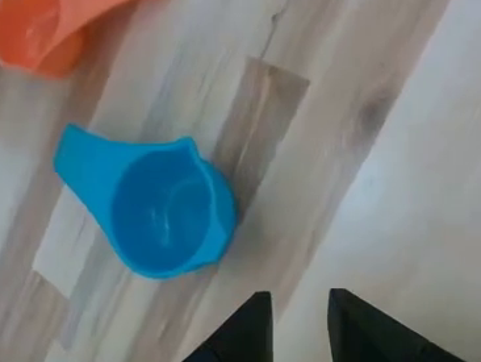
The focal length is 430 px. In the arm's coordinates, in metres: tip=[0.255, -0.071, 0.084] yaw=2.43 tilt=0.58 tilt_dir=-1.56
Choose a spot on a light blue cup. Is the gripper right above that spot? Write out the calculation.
Light blue cup: at (163, 219)
Spot straight below the gripper: (364, 290)
Error right in the picture ≈ -0.111 m
Error up in the picture ≈ 0.038 m
Picture right, in the arm's axes = (cos(yaw), sin(yaw)) = (cos(2.43), sin(2.43)) = (-0.757, 0.653)
Picture up, in the arm's axes = (-sin(yaw), cos(yaw)) = (-0.653, -0.757)
Move = error right × picture right + error up × picture up = -0.111 × (-0.757, 0.653) + 0.038 × (-0.653, -0.757) = (0.059, -0.101) m
New position = tip + move = (0.255, -0.071) + (0.059, -0.101) = (0.314, -0.172) m
Distance to move = √(0.059² + (-0.101)²) = 0.117 m
Lined up (within 0.02 m)? 0.117 ≥ 0.02, so no
